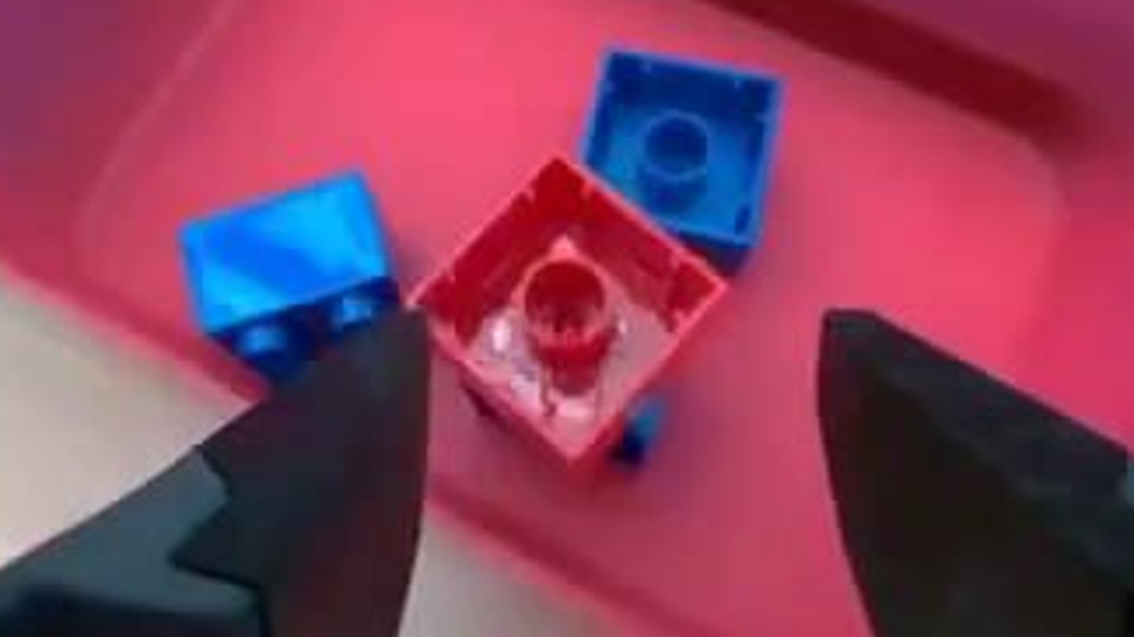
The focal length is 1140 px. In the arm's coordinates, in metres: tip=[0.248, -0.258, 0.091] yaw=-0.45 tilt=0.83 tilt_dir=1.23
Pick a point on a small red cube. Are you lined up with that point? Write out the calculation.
Small red cube: at (568, 306)
Going straight down, the gripper lands at: (641, 510)
Offset right in the picture ≈ -0.008 m
Offset up in the picture ≈ 0.019 m
Picture right, in the arm's axes = (cos(yaw), sin(yaw)) = (cos(-0.45), sin(-0.45)) = (0.900, -0.435)
Picture up, in the arm's axes = (-sin(yaw), cos(yaw)) = (0.435, 0.900)
Move = offset right × picture right + offset up × picture up = -0.008 × (0.900, -0.435) + 0.019 × (0.435, 0.900) = (0.001, 0.021) m
New position = tip + move = (0.248, -0.258) + (0.001, 0.021) = (0.249, -0.237) m
Distance to move = √(0.001² + 0.021²) = 0.021 m
Lined up (within 0.02 m)? 0.021 ≥ 0.02, so no
